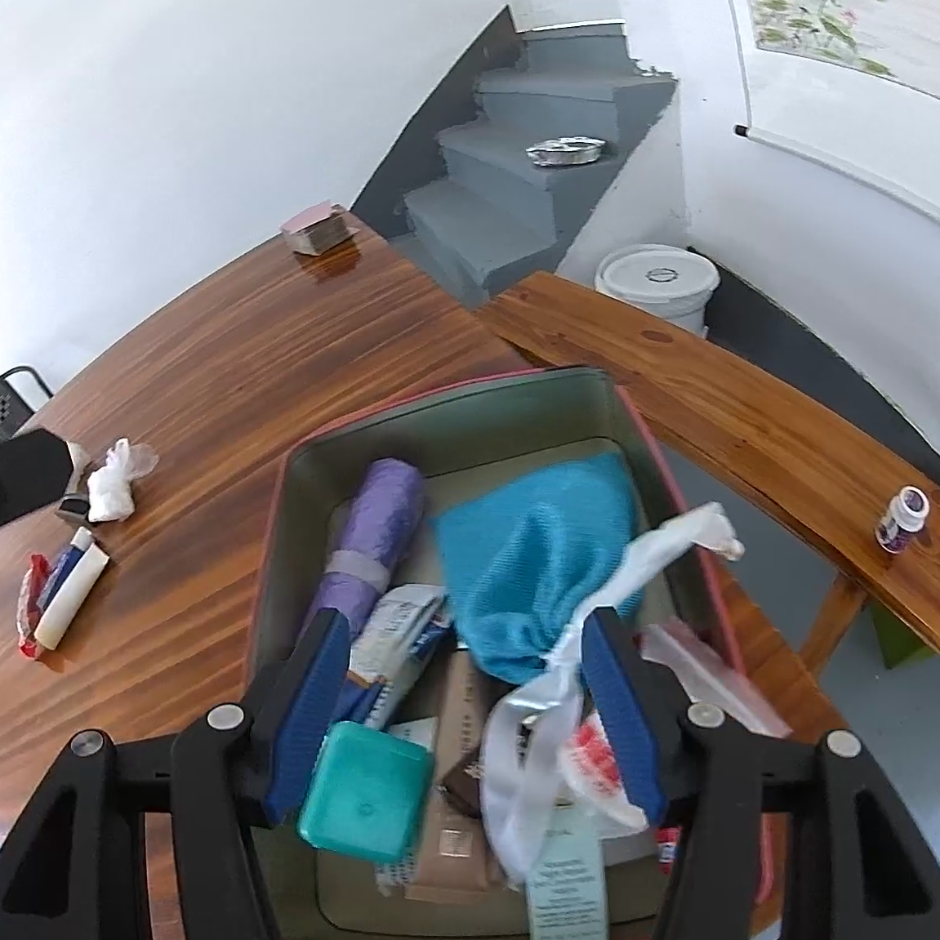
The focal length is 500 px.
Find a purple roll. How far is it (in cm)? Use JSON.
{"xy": [385, 515], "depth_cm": 24.5}
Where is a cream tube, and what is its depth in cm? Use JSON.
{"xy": [72, 593], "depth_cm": 31.5}
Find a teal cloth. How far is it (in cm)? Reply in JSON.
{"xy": [535, 545], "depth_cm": 18.0}
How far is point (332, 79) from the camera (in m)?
1.326
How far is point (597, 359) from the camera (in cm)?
77.8
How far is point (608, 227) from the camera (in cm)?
116.3
